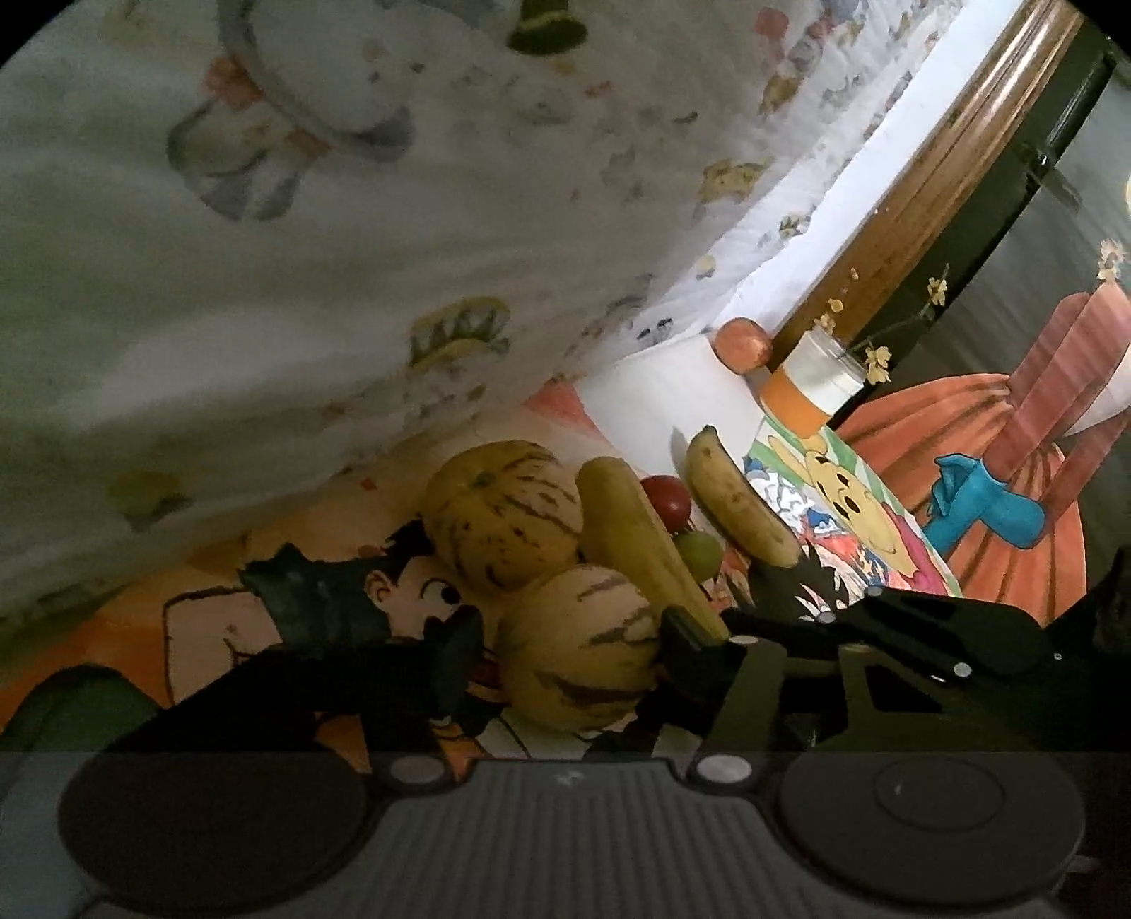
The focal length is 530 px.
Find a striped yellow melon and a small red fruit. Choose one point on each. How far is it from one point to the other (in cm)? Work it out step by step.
Striped yellow melon: pixel (500, 512), depth ≈ 15.9 cm
Small red fruit: pixel (669, 495), depth ≈ 25.4 cm
Offset in the image plane ≈ 7.0 cm
Depth offset = 25.4 - 15.9 = 9.5 cm
Distance = √(offset in the image plane² + depth offset²) = √(7.0² + 9.5²) = 11.8 cm
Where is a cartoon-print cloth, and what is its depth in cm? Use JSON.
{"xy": [296, 237], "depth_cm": 6.4}
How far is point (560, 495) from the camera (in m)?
0.165
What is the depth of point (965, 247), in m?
0.561
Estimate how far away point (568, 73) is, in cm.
7.4
